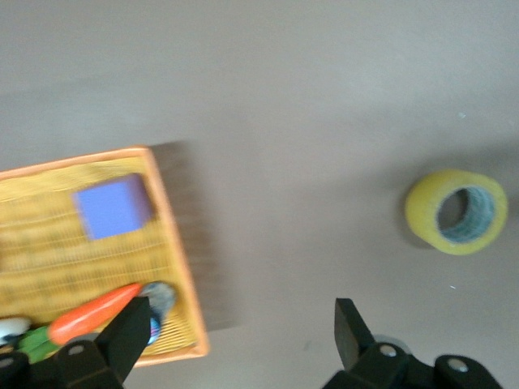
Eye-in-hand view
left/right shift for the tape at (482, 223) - Right by 302 millimetres.
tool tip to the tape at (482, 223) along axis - 251 millimetres.
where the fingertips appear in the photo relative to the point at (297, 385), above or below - Above.
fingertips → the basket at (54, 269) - 403 millimetres.
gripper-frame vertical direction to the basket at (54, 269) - Down.
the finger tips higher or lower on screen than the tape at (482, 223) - Lower.
